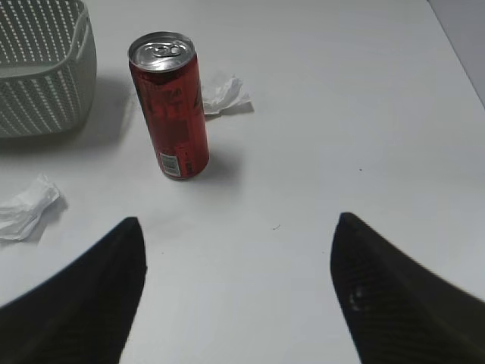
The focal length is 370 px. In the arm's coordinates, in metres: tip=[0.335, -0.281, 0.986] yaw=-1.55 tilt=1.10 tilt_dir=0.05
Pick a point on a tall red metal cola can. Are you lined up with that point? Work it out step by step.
Tall red metal cola can: pixel (168, 105)
Going straight down, the gripper lands: below the picture
Gap right in the picture ≈ -0.063 m
Gap up in the picture ≈ 0.182 m
Picture right, in the arm's axes = (cos(yaw), sin(yaw)) = (cos(-1.55), sin(-1.55)) = (0.021, -1.000)
Picture up, in the arm's axes = (-sin(yaw), cos(yaw)) = (1.000, 0.021)
Move = gap right × picture right + gap up × picture up = -0.063 × (0.021, -1.000) + 0.182 × (1.000, 0.021) = (0.181, 0.067) m
New position = tip + move = (0.335, -0.281) + (0.181, 0.067) = (0.516, -0.214) m
Length of the move = √(0.181² + 0.067²) = 0.193 m
Lined up (within 0.02 m)? 0.193 ≥ 0.02, so no
